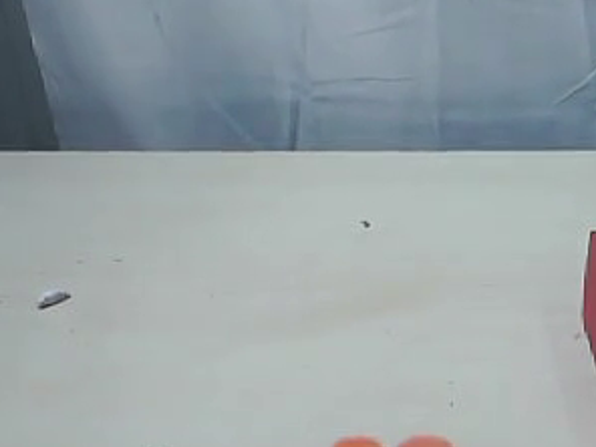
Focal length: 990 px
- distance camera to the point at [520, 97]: 72.2 cm
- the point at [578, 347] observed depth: 46.8 cm
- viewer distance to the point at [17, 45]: 77.2 cm
